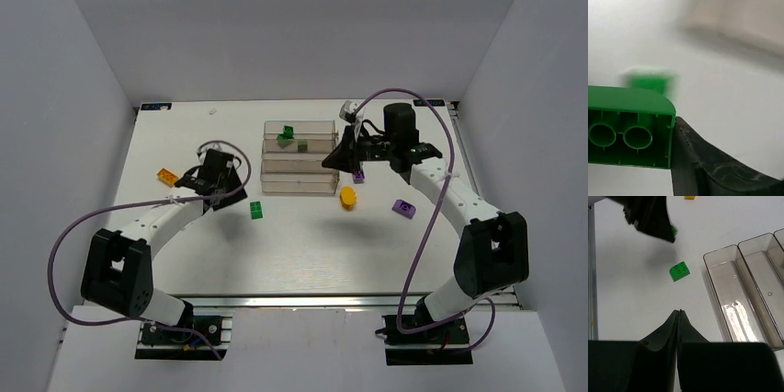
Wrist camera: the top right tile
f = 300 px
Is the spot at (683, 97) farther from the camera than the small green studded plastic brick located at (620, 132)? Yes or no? Yes
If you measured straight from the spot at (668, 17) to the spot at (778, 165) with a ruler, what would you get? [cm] 19.5 centimetres
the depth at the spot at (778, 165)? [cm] 32.7 centimetres
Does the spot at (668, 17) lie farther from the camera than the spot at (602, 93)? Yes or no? Yes
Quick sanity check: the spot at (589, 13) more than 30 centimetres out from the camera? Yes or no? No
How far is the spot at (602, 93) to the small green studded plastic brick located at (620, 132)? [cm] 2.1 centimetres
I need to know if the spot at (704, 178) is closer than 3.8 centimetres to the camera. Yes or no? No
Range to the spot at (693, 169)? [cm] 9.2 centimetres
